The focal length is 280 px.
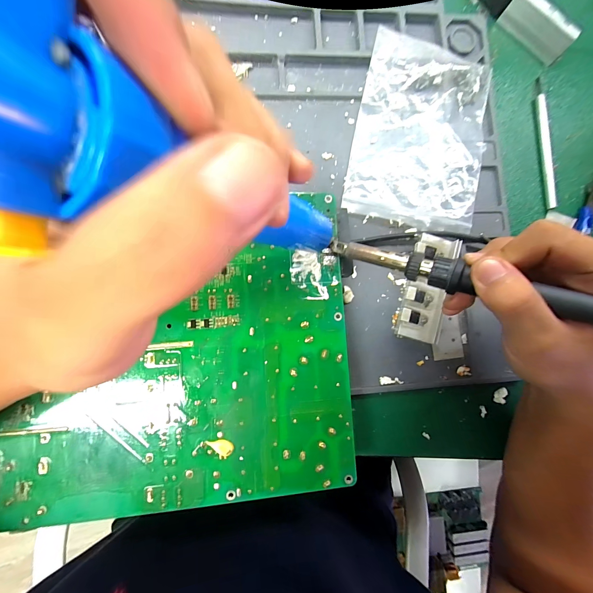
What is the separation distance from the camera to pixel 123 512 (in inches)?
7.24

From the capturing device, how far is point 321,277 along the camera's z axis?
215 mm

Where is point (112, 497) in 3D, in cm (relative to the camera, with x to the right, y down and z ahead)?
(-11.9, 13.1, 18.3)

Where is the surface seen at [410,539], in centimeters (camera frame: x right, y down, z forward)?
(16.2, 34.4, 40.0)

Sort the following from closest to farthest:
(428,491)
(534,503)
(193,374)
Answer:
(193,374)
(534,503)
(428,491)

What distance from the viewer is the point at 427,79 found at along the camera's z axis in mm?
262

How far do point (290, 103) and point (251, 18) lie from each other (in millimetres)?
87

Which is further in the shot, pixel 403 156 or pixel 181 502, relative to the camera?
pixel 403 156

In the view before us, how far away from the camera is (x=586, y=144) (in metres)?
0.29

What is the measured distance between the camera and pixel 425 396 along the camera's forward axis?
0.818 feet

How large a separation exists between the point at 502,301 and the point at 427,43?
26.3 cm

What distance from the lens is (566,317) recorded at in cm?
15.6

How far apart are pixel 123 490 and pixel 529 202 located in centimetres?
41.3

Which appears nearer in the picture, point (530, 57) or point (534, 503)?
point (534, 503)

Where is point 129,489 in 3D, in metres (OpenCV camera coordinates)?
(-0.109, 0.125, 0.184)

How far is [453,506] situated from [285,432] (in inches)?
35.38

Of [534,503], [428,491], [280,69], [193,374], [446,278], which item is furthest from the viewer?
[428,491]

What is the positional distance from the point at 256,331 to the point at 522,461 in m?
0.23

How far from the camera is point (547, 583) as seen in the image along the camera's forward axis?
0.734ft

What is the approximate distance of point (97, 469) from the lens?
0.601 ft

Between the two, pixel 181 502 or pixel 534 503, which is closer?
pixel 181 502

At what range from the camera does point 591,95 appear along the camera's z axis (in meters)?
0.29
